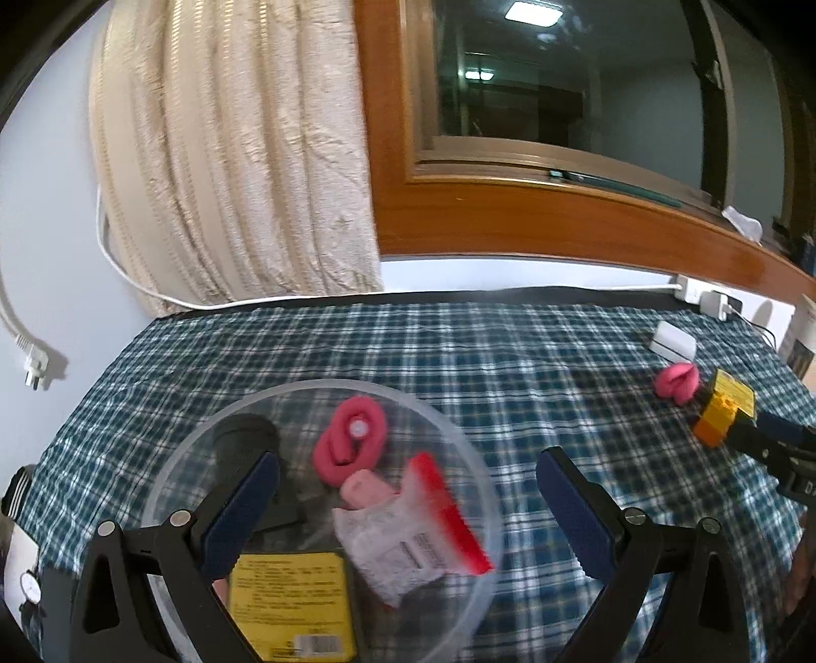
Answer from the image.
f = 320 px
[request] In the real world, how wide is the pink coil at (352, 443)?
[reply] around 4.2 cm
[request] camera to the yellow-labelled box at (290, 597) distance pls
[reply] around 10.7 cm
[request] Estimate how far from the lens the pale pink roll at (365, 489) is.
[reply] around 17.1 cm
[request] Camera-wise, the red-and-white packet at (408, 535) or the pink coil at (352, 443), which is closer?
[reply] the red-and-white packet
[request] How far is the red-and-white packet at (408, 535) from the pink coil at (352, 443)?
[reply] around 9.4 cm
